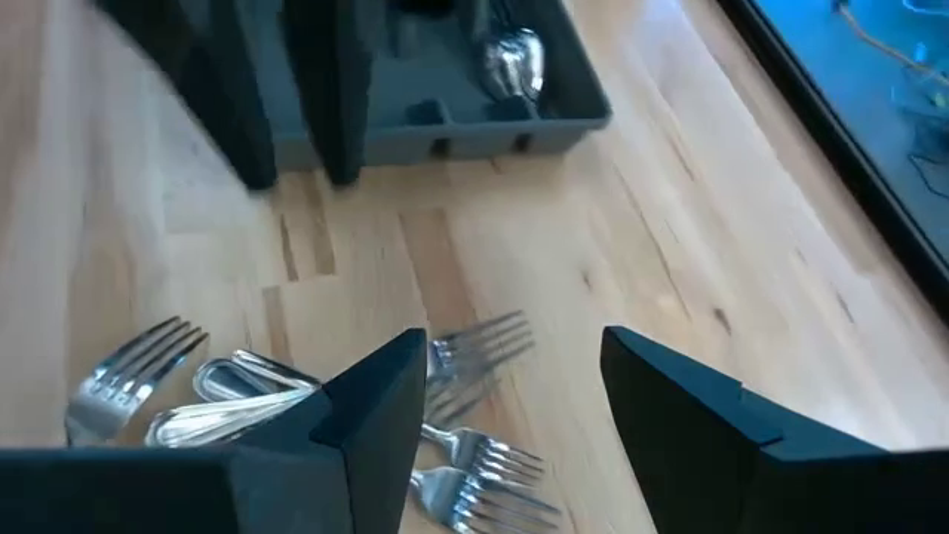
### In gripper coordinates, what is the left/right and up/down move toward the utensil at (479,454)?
Move the gripper 9mm left and 127mm down.

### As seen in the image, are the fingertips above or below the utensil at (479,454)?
The fingertips appear above the utensil at (479,454) in the image.

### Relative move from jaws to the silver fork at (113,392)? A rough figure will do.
Looks like 184mm left, 80mm down and 96mm forward.

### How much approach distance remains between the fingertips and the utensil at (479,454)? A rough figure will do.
I'd say 109mm.

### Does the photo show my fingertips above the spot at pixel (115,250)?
No.

